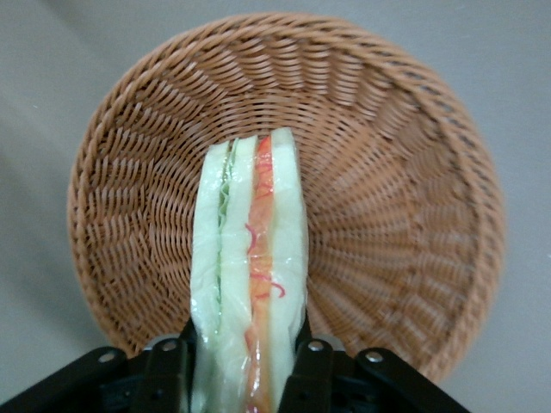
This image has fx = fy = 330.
Q1. What's the front-to-back distance from pixel (x=430, y=293) to pixel (x=33, y=164), relative to the camera?
A1. 56 mm.

Q2. I want to know how far pixel (x=371, y=70) is from the camera.
A2. 195 mm.

Q3. What distance is pixel (x=529, y=274) from the camera at?
A3. 255 mm.

Q4. Is pixel (x=153, y=155) more distant from the camera than 100 mm?
A4. Yes.

